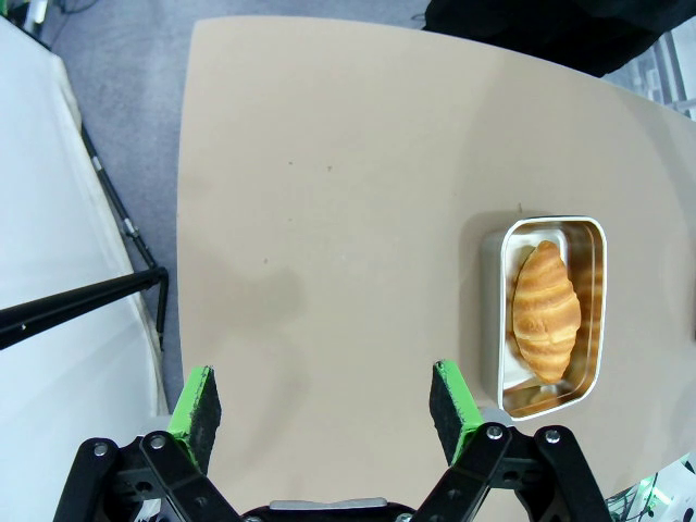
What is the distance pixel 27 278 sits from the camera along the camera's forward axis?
0.660 meters

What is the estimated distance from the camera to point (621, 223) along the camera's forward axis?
382 mm

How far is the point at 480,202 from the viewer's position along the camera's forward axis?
35.3 cm

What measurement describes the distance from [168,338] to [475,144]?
1093mm

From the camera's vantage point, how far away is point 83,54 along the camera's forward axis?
1066 millimetres

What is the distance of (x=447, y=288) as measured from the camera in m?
0.356

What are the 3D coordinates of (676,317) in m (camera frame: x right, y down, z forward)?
(0.483, 0.068, 0.415)

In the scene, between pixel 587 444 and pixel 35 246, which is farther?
pixel 35 246

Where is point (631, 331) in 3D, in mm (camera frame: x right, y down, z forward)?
(368, 78, 399)

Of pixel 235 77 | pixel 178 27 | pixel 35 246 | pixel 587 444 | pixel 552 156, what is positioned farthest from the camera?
pixel 178 27

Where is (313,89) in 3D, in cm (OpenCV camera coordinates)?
(-2.3, -15.8, 32.2)

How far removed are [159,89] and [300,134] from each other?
3.573 ft

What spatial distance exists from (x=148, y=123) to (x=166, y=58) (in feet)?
0.784

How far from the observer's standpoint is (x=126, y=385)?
88.1 centimetres

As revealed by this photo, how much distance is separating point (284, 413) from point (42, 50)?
1469mm

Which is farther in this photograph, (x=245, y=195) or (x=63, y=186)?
(x=63, y=186)

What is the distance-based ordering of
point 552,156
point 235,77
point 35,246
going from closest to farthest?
point 235,77, point 552,156, point 35,246

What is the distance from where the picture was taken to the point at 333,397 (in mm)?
349

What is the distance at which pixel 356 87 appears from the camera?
0.327 m

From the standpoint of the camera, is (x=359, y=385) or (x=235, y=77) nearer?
(x=235, y=77)

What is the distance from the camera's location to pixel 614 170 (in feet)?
1.231

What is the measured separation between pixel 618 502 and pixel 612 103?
2.822 ft

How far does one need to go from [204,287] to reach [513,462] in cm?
28.6
